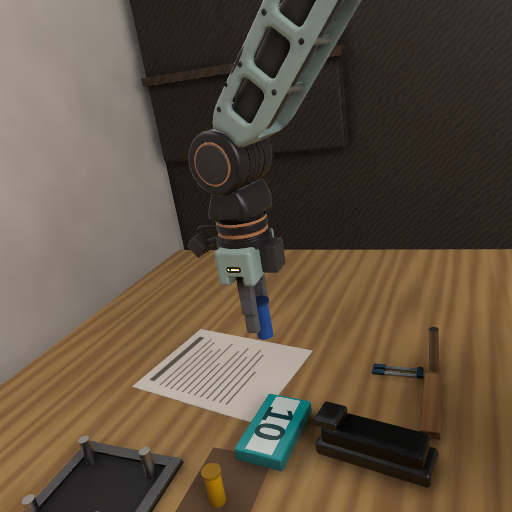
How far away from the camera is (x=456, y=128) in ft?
5.158

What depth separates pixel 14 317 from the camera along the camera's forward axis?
1.326 metres

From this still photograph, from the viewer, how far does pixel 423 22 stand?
148.9cm

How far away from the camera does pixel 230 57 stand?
5.534 ft

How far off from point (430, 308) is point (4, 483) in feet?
2.769

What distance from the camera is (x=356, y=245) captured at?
1.858 metres

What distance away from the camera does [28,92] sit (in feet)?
4.486

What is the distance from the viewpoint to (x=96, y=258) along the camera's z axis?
163.0cm

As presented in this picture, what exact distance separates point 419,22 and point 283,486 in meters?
1.429

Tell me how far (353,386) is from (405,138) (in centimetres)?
109.6

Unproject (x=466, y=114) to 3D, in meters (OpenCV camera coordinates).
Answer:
(0.685, -0.460, 1.546)

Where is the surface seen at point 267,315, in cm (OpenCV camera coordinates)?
(1.5, 7.8, 62.2)

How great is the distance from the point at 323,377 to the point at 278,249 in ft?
1.200

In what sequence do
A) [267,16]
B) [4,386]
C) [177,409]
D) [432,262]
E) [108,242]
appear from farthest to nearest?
[108,242] > [432,262] > [4,386] > [177,409] > [267,16]

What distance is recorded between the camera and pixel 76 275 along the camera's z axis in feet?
5.065

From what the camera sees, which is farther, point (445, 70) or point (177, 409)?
point (445, 70)

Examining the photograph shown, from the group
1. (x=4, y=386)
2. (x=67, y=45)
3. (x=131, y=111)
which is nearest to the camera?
(x=4, y=386)

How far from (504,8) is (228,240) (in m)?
1.338

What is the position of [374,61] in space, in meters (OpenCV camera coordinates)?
(0.394, -0.647, 1.582)

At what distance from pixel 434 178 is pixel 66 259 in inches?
49.75

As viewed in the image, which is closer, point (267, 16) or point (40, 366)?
point (267, 16)

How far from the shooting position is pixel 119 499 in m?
0.659
